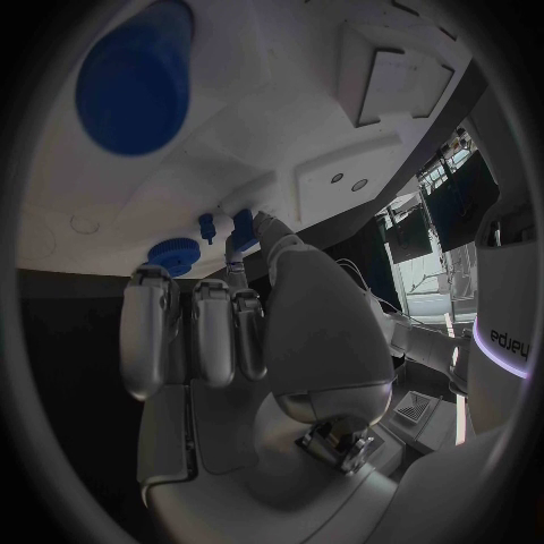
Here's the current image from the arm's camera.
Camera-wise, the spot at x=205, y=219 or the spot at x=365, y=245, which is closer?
The spot at x=205, y=219.

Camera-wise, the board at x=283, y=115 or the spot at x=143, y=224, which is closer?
The board at x=283, y=115.

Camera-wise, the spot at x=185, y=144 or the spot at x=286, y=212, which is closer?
The spot at x=185, y=144.

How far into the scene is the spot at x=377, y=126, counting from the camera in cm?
8.1 cm.

